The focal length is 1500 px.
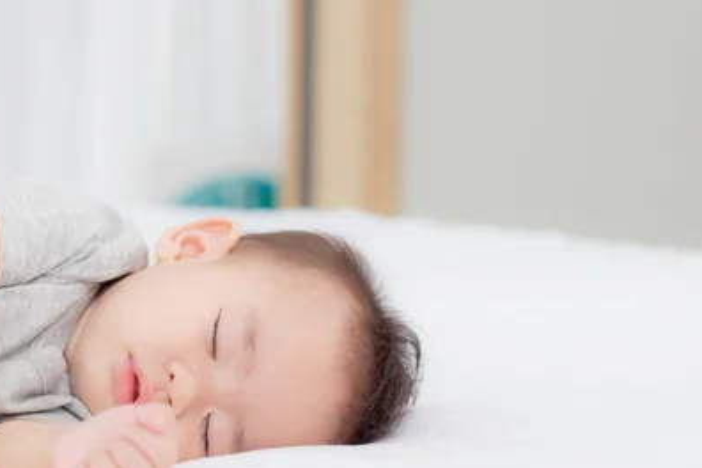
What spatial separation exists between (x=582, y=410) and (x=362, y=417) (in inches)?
7.2

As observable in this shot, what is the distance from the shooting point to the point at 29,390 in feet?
3.82

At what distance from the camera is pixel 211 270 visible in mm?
1191

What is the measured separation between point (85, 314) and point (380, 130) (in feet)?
7.78

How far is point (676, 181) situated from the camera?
3535 millimetres

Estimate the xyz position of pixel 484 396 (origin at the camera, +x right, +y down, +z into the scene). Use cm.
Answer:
(11, 14, 129)

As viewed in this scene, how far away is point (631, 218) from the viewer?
3533mm

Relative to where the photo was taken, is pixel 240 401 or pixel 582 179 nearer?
pixel 240 401

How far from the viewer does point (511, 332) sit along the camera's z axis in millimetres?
1473

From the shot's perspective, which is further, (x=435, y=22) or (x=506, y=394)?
(x=435, y=22)

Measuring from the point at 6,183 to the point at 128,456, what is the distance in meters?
0.42

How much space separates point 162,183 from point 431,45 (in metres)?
0.73

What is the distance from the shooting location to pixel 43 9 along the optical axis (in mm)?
3175

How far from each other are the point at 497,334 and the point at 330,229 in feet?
1.37

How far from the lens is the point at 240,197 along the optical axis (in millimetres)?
3505

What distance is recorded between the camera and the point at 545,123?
3.57 meters

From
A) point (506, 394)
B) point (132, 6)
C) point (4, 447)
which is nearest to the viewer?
point (4, 447)

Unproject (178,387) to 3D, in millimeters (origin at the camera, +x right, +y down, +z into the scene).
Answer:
(-128, 114, 1109)

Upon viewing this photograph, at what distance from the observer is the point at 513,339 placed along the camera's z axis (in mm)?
1454

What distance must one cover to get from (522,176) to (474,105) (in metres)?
0.20

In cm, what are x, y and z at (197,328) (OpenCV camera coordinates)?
(-12, 7, 113)

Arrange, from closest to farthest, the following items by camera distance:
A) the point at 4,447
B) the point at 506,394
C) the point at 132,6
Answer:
the point at 4,447
the point at 506,394
the point at 132,6

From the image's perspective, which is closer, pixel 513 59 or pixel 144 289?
pixel 144 289
